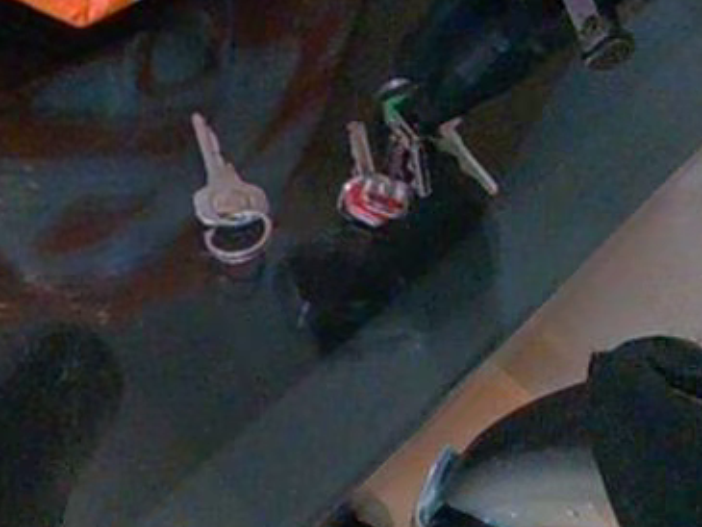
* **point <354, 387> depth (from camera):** 27.5 centimetres
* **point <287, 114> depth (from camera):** 32.3 centimetres
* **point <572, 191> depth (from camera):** 33.1 centimetres
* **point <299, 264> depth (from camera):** 29.2 centimetres
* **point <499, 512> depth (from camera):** 44.8 centimetres
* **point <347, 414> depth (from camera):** 27.0 centimetres
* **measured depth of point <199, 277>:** 28.1 centimetres
